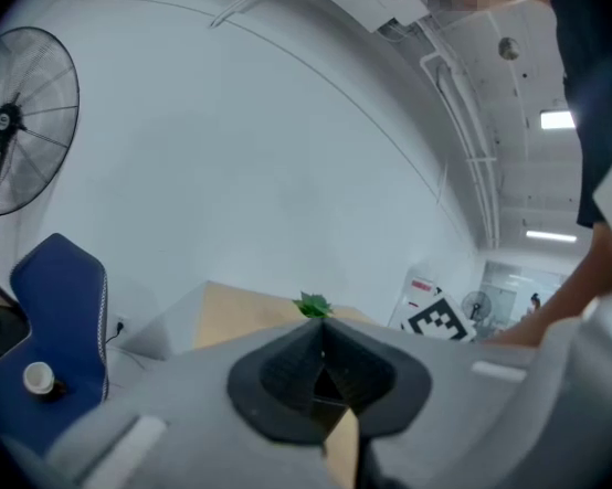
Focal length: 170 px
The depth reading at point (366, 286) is 124.3 cm.
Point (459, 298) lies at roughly 283.3 cm from the camera.
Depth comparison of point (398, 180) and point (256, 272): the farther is point (398, 180).
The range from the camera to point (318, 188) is 94.0 cm.
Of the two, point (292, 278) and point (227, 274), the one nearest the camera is point (227, 274).
